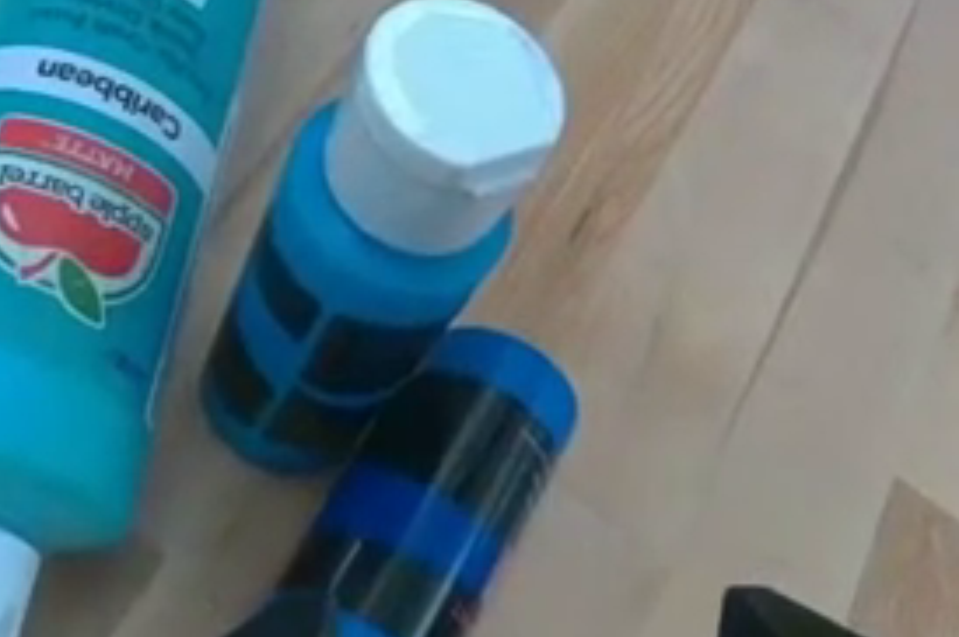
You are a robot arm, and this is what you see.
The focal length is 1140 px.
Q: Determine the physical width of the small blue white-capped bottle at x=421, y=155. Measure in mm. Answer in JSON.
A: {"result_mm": 32}
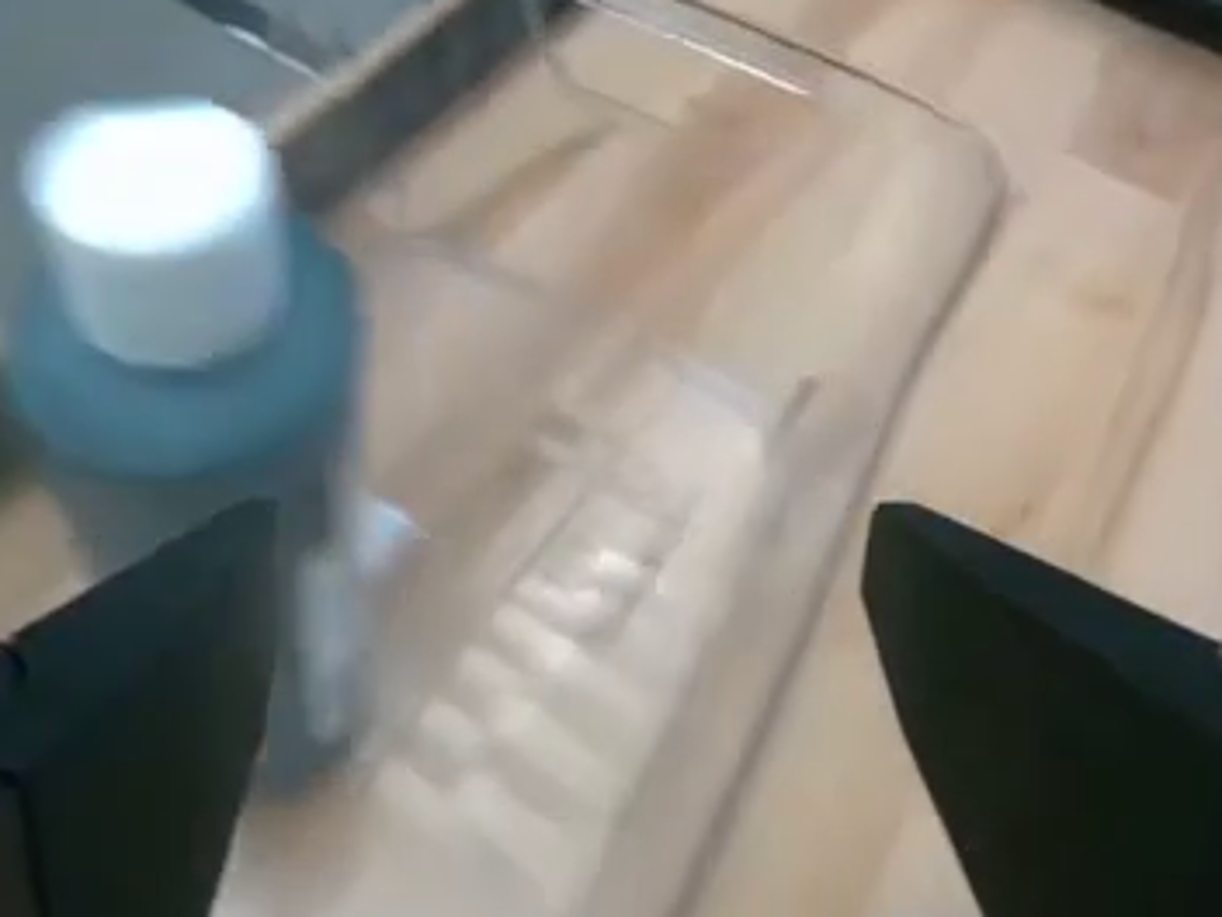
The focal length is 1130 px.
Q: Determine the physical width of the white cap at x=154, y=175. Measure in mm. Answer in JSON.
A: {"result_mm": 28}
